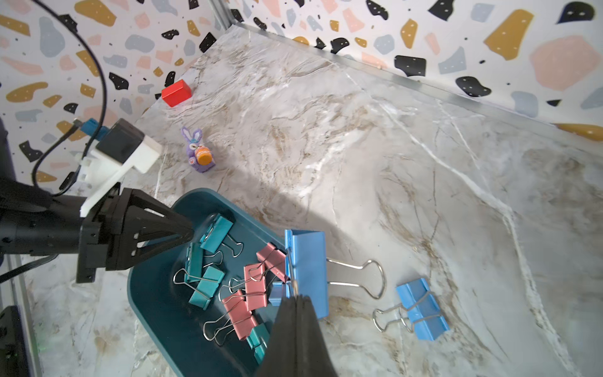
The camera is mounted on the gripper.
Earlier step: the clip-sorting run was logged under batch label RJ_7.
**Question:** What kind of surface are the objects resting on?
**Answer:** A marble-patterned surface

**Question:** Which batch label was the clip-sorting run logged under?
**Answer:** The clip-sorting run was logged under batch label RJ_7.

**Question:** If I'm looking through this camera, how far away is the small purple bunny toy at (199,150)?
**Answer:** about 0.373 m

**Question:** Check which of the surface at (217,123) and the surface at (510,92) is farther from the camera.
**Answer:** the surface at (217,123)

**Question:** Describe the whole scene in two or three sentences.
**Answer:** A teal bin holding green and pink binder clips sits on a marble-patterned surface, with blue binder clips at and beside it. A small purple bunny figure and a red block are farther back, near a wall with a colourful terrazzo pattern. A black robotic gripper reaches in from the left, and dark gripper fingers are visible at the bottom edge.

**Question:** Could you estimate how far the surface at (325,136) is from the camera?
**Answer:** about 0.362 m

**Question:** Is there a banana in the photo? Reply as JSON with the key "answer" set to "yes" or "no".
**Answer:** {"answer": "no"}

